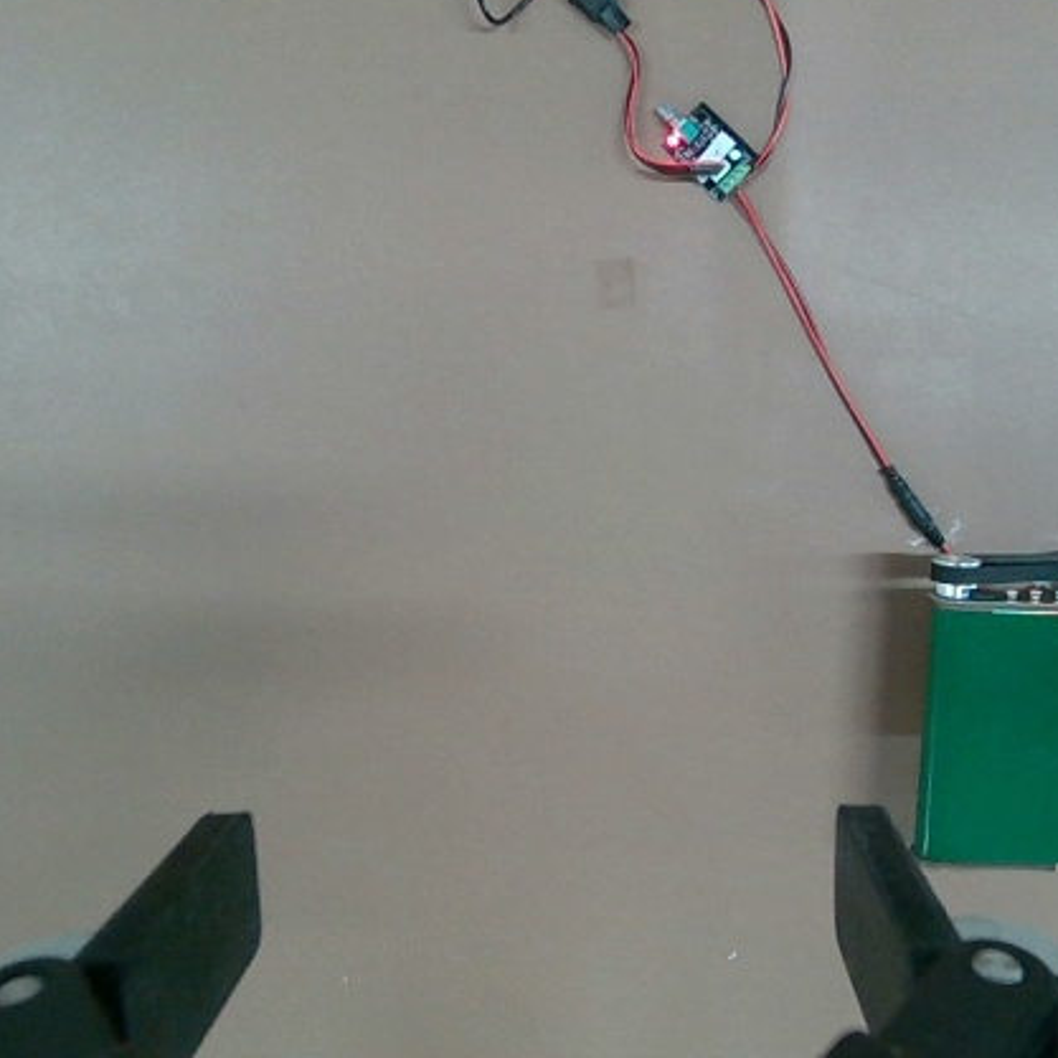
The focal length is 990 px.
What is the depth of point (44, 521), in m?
0.592
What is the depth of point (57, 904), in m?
0.617
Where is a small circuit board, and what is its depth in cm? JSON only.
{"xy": [698, 138], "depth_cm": 57.5}
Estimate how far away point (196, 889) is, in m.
0.129
